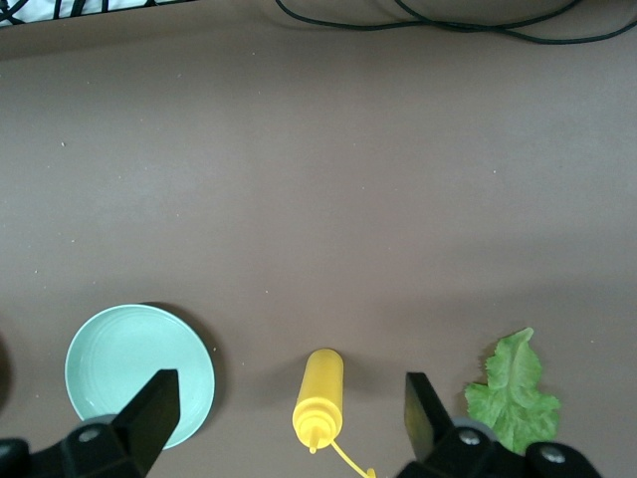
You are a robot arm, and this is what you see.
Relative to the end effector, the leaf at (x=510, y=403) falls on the right.
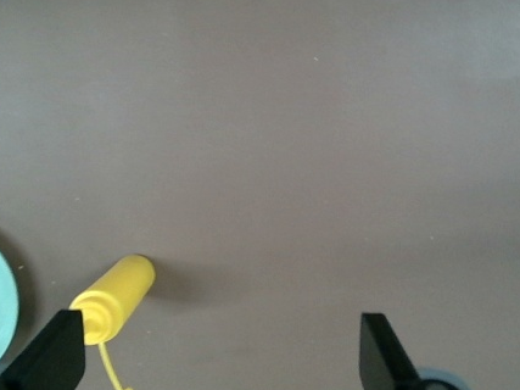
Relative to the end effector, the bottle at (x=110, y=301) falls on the left.
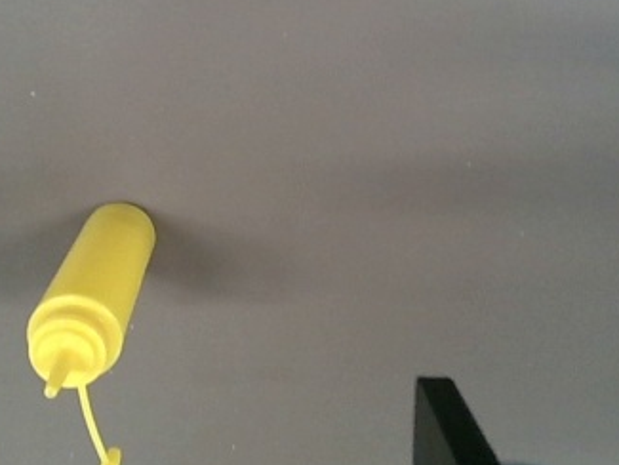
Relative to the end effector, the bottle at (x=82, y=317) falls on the left.
